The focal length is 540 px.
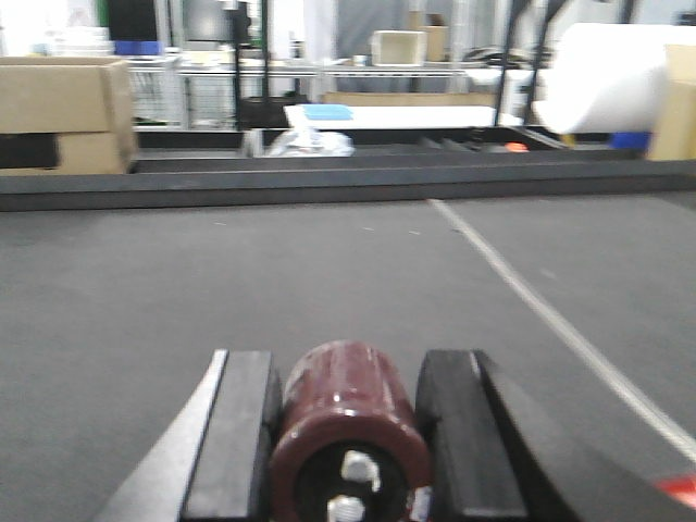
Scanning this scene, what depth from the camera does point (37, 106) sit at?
3.409ft

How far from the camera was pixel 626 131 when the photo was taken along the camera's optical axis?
5.357ft

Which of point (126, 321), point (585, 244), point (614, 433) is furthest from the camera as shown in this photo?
point (585, 244)

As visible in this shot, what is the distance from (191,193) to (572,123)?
116.4 centimetres

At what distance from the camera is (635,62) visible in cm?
149.0

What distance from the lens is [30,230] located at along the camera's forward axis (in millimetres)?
1022

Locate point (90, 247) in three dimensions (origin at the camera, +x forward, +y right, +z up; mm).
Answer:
(955, -448, -8)

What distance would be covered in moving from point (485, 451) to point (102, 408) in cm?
58.5

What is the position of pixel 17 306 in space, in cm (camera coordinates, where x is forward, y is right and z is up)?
(76.8, -46.2, -8.9)

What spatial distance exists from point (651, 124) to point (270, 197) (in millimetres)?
1177

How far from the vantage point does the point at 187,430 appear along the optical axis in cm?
8.9

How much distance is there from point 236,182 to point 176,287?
363mm

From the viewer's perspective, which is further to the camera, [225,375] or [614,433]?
[614,433]

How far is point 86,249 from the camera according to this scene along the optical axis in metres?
0.94

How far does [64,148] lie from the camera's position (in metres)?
1.09

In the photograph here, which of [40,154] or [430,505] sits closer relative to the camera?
[430,505]

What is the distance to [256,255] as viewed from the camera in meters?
0.94

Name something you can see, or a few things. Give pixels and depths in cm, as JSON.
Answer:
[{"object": "grey-topped table", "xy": [216, 271], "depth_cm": 87.7}, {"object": "dark red cylindrical capacitor", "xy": [348, 397], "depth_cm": 9.7}]
